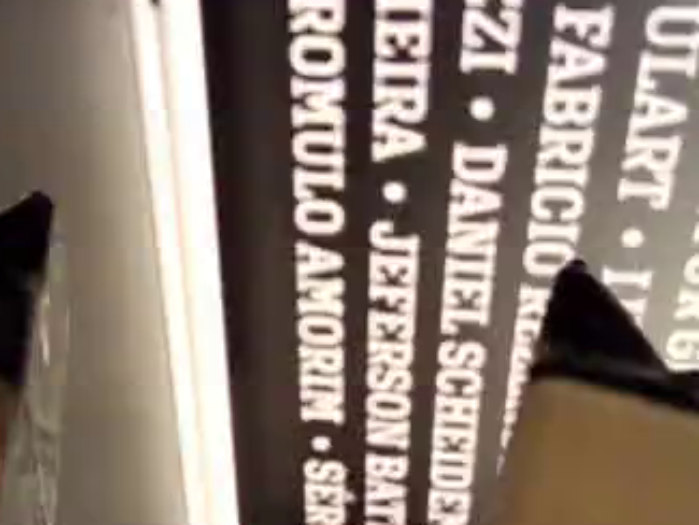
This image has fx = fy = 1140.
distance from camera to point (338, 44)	0.596 metres
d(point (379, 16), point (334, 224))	0.132 metres
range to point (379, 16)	0.586 metres
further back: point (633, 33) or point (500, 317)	point (500, 317)
